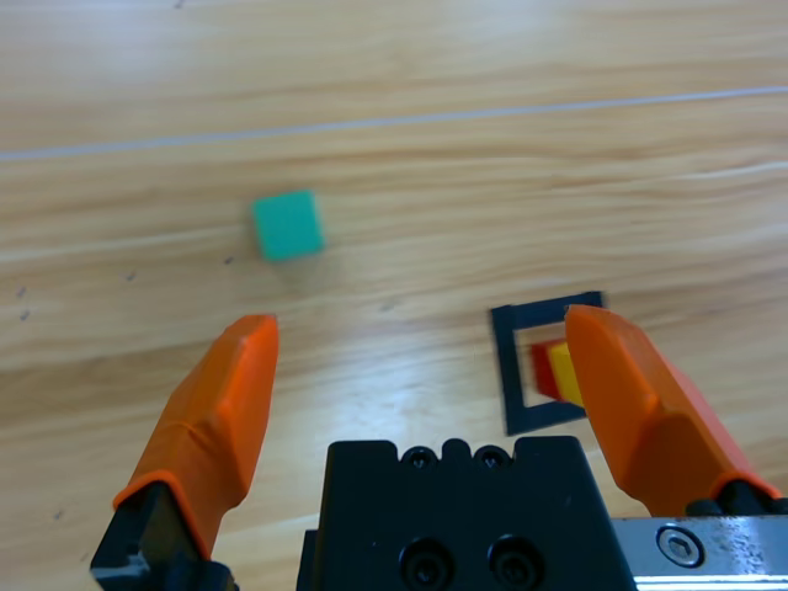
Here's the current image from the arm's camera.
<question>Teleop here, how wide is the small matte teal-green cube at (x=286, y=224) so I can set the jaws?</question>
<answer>For the small matte teal-green cube at (x=286, y=224), the width is 1.7 inches.</answer>
